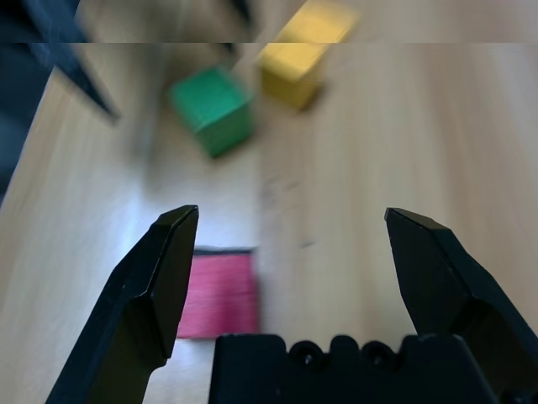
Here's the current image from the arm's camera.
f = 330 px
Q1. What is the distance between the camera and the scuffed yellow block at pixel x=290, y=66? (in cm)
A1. 22.1 cm

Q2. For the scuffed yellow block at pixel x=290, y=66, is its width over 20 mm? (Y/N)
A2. Y

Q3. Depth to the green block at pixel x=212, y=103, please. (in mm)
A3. 209 mm

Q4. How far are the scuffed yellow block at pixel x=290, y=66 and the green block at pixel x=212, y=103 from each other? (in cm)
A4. 5.9 cm

